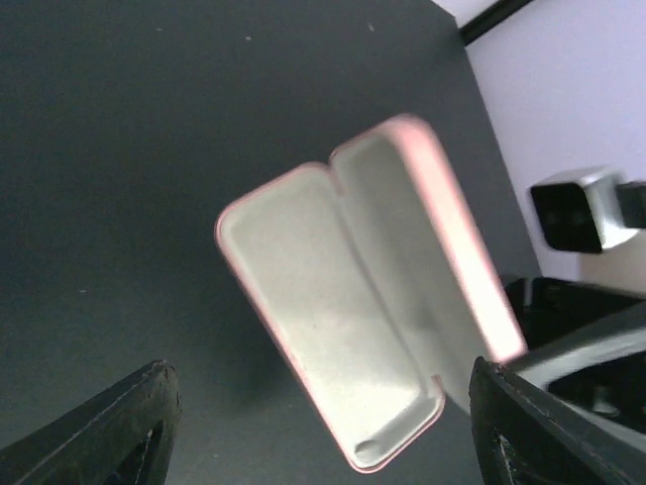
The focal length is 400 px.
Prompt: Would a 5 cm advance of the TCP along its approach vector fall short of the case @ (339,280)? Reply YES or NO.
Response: YES

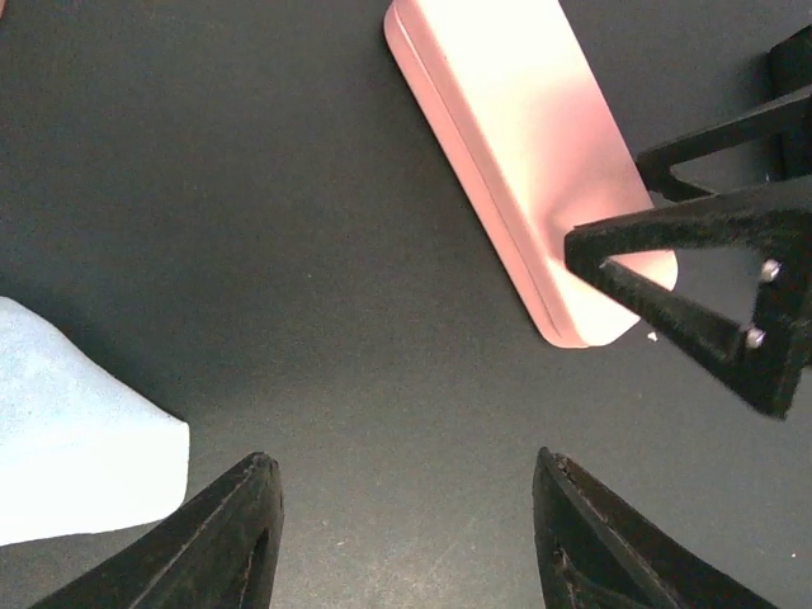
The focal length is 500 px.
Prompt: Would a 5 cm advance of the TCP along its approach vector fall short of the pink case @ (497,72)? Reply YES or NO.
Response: YES

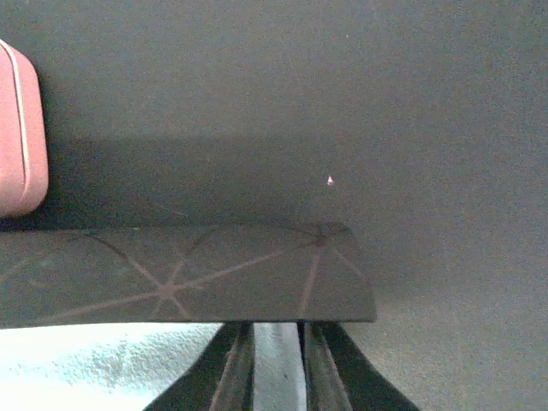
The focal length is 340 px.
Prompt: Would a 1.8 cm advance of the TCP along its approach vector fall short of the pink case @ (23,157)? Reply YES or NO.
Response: YES

